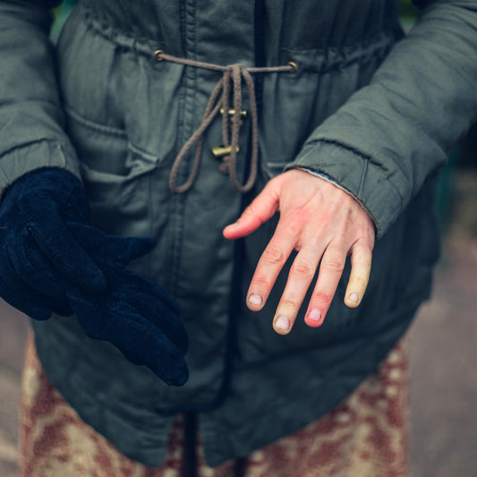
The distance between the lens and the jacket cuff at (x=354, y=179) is 839 millimeters.
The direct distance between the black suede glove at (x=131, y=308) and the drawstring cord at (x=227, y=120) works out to 226 millimeters.
